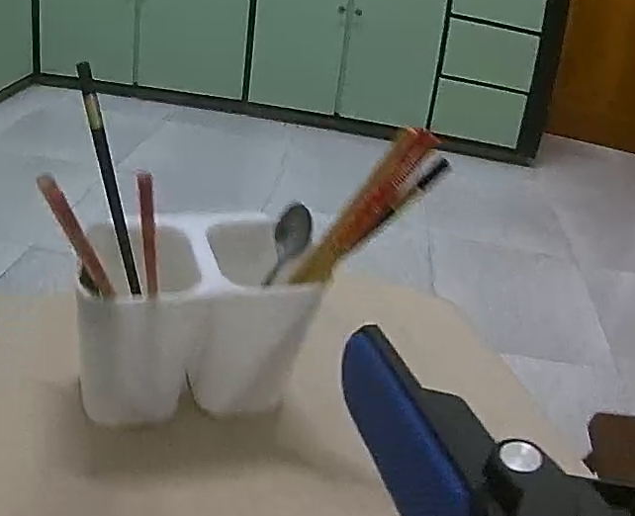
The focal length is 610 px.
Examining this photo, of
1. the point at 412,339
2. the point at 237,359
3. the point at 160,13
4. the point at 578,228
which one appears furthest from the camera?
the point at 160,13

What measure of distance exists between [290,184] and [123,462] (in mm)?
1573

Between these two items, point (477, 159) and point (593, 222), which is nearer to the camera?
point (593, 222)

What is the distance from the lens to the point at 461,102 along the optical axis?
2217 millimetres

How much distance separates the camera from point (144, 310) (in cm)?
31.2

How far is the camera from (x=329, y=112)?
7.551ft

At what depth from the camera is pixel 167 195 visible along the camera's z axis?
5.585ft

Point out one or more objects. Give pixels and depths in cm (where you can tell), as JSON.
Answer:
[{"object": "metal spoon", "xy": [290, 237], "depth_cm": 39.8}, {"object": "long dark chopstick", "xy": [107, 176]}, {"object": "white two-cup utensil holder", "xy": [197, 324], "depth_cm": 33.8}]

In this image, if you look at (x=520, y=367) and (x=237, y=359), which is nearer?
(x=237, y=359)

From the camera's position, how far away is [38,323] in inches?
17.17

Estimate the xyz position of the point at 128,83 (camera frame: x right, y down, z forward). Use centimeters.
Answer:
(-76.5, -71.7, 232.4)

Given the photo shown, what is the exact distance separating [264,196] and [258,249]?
1.41 meters

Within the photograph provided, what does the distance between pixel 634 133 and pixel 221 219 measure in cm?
295.1

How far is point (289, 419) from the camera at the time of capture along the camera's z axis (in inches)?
16.50

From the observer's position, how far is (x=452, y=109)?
2235 millimetres

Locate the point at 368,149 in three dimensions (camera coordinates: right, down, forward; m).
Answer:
(0.196, -0.390, 2.227)

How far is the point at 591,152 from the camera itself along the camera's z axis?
2.66 m

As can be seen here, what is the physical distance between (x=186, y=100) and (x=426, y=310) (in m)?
2.01
